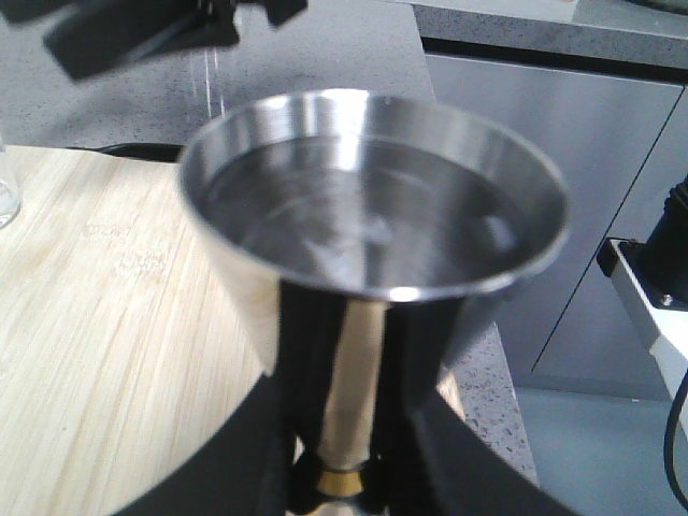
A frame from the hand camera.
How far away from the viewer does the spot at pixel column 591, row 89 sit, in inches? It's roughly 29.4 in from the lens.
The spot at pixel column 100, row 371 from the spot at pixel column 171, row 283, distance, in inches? My estimate is 1.9 in.
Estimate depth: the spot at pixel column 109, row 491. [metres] 0.158 m, roughly.
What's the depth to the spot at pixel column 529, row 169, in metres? 0.083 m from the camera.
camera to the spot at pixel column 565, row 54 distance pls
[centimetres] Around 71.4 cm.
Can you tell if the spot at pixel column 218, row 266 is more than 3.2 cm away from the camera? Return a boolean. True
